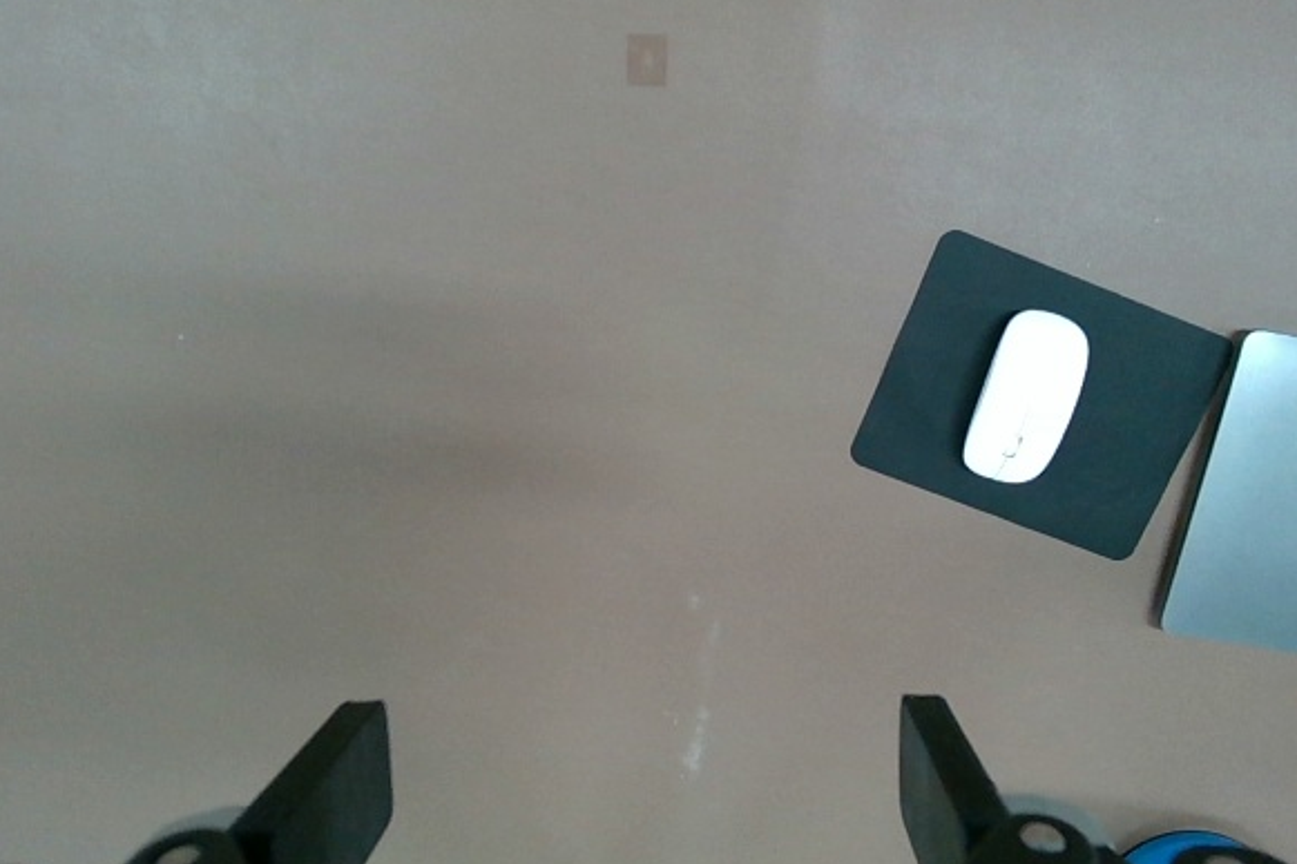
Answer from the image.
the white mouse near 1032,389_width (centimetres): 5.8
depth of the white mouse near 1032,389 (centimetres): 53.5
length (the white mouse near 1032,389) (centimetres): 11.0
